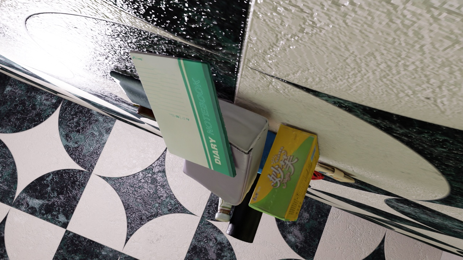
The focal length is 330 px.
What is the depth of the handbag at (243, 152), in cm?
61.6
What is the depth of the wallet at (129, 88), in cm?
75.9
